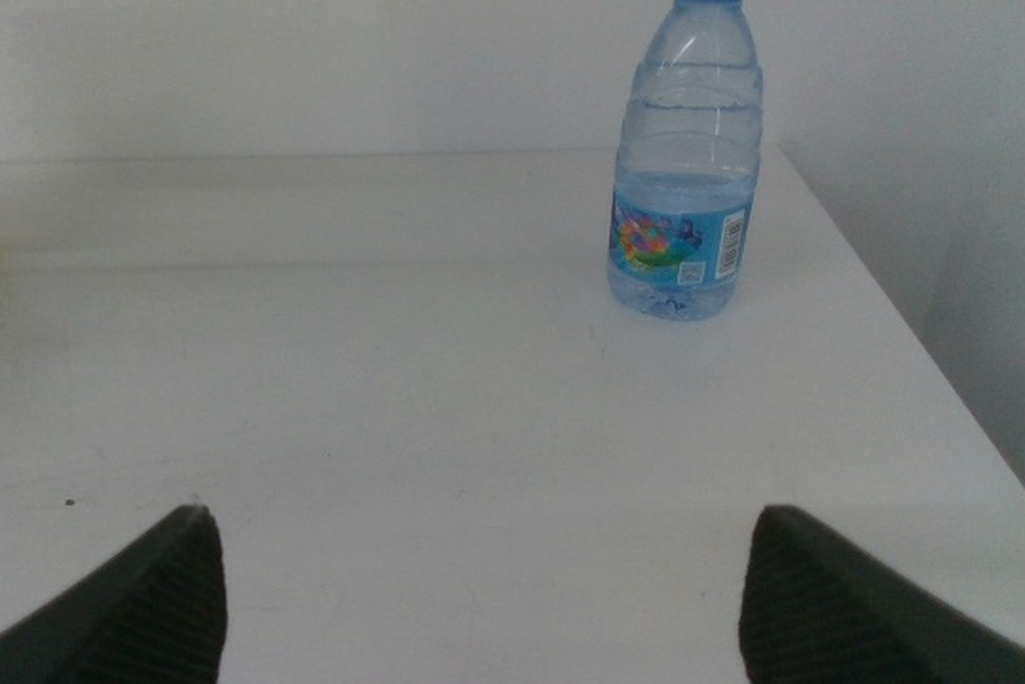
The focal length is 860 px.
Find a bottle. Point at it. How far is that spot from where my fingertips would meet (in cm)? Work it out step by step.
Where the fingertips would meet: pixel (486, 569), depth: about 11.9 cm
Bottle: pixel (693, 116), depth: about 38.1 cm
Forward = object depth - fingertip depth = 38.1 - 11.9 = 26.2 cm
Right of the fingertips: about 10.6 cm
Down from the fingertips: about -13.0 cm
Straight-line distance = sqrt(forward^2 + right^2 + down^2) = sqrt(26.2^2 + 10.6^2 + (-13.0)^2) = 31.1 cm
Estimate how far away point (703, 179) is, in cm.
39.3
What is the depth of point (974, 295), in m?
0.61
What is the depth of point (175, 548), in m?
0.10
